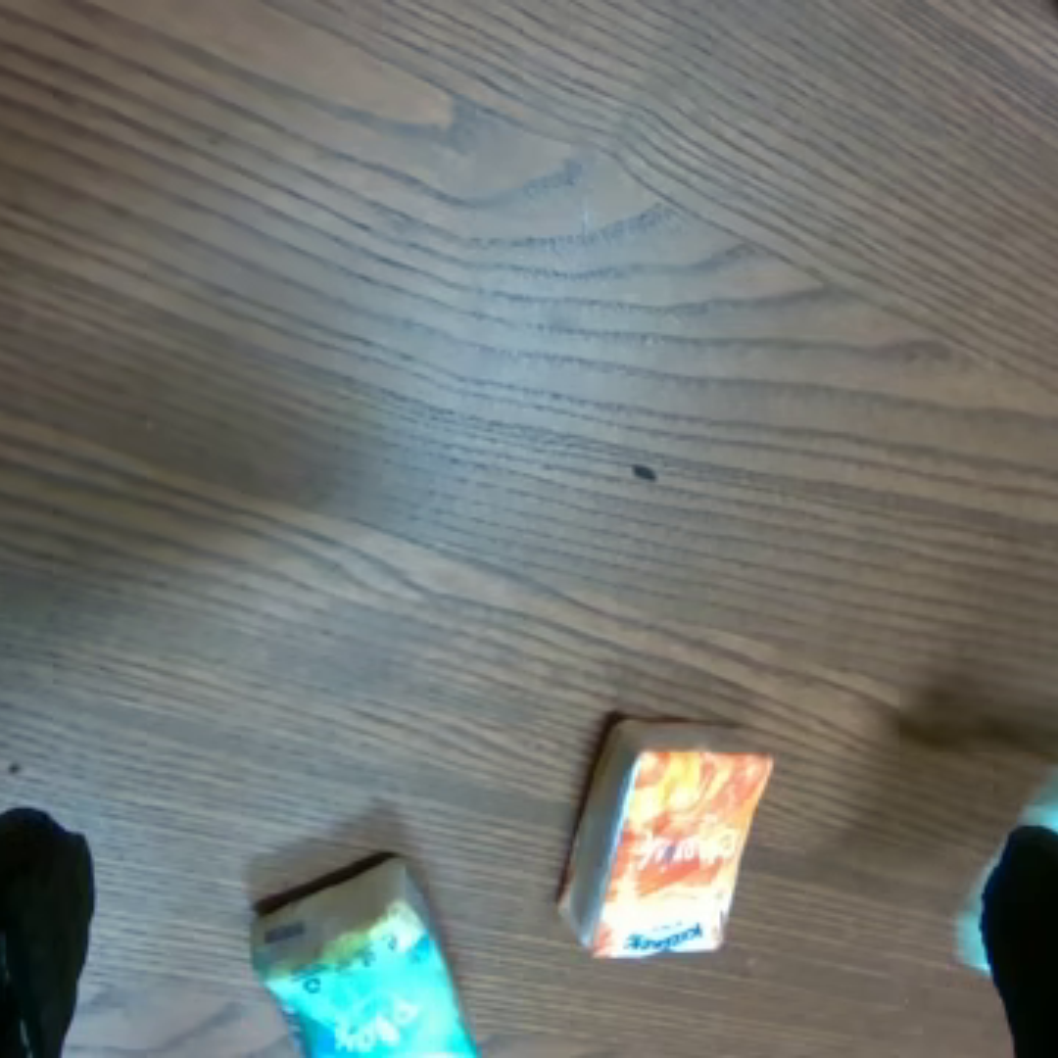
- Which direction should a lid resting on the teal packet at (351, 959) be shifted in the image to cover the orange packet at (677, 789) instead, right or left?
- Right.
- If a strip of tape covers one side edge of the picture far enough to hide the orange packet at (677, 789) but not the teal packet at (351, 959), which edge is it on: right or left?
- Right.
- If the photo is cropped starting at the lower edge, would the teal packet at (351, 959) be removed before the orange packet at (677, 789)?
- Yes.
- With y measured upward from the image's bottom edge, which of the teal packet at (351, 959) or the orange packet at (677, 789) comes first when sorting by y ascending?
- The teal packet.
